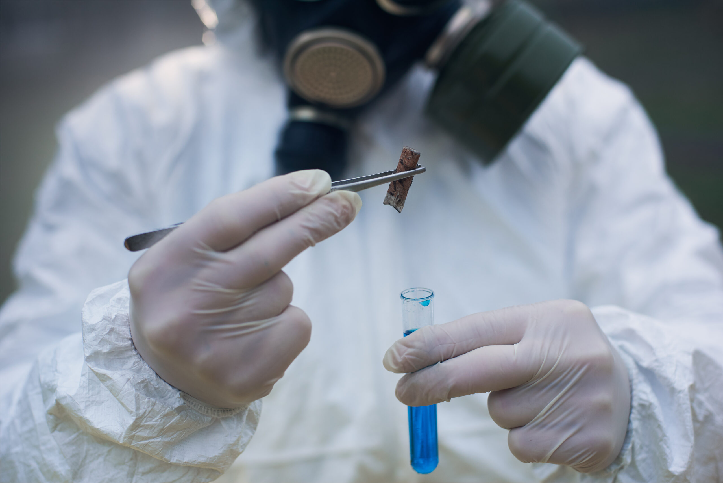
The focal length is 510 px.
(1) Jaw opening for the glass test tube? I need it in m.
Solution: 0.015m
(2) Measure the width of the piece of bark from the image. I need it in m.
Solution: 0.010m
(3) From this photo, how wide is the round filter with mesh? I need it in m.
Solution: 0.053m
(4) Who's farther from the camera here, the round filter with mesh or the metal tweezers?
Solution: The round filter with mesh
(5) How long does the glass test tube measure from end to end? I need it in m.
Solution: 0.098m
